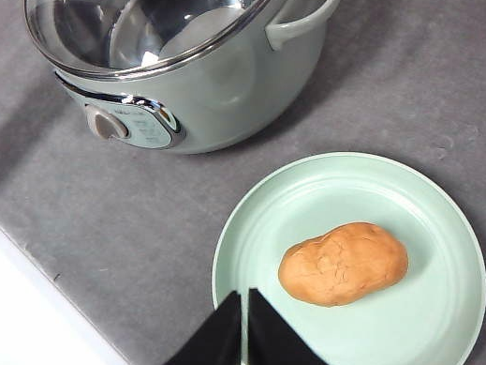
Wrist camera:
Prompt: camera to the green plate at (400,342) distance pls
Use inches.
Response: Depth: 12.2 in.

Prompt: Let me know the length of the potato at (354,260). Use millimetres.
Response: I'd guess 87 mm.

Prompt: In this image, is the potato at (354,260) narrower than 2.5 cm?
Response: no

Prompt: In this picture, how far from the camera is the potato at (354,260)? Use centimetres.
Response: That's 29.3 cm.

